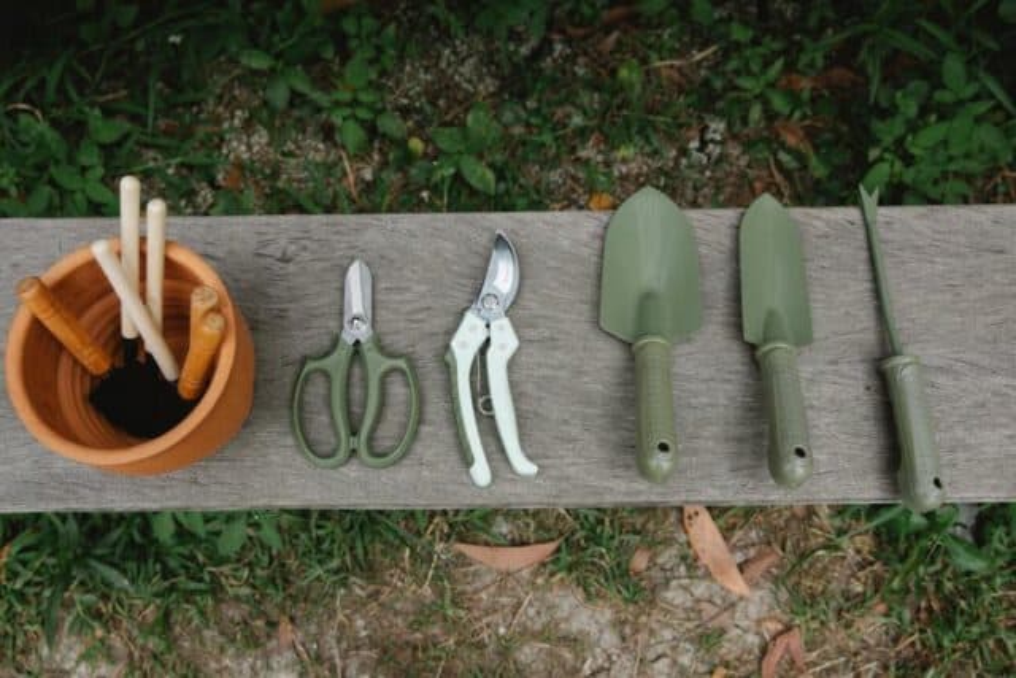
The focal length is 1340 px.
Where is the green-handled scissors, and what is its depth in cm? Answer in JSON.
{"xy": [372, 380], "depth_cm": 105.3}
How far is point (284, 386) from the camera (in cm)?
106.3
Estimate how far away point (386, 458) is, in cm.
104.3
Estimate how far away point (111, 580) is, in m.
1.395
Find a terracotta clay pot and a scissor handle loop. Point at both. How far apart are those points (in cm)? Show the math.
Terracotta clay pot: pixel (70, 385), depth ≈ 95.8 cm
Scissor handle loop: pixel (335, 405), depth ≈ 104.7 cm
Difference across the image ≈ 17.9 cm
Depth difference = 104.7 − 95.8 = 8.9 cm
Straight-line distance = √(difference across the image² + depth difference²) = √(17.9² + 8.9²) = 20.0 cm
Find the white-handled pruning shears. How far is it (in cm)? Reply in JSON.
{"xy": [496, 359], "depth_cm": 105.7}
